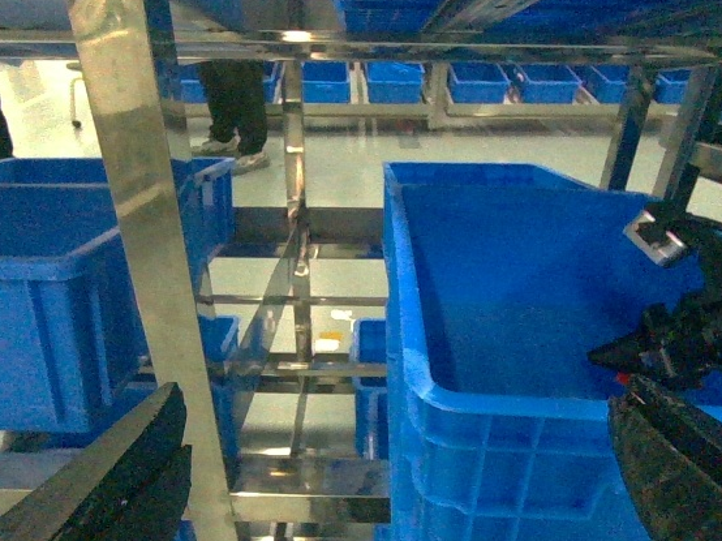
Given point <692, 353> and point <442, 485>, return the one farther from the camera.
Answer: Point <692, 353> sits farther back.
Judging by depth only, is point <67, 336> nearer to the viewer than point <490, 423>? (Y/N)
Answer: N
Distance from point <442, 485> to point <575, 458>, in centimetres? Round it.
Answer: approx 7cm
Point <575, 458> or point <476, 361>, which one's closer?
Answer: The nearer one is point <575, 458>.
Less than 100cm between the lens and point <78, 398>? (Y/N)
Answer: Y
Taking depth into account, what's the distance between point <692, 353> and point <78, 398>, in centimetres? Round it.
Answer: Estimated: 50cm.
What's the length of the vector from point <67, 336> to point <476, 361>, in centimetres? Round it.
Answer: Roughly 41cm.
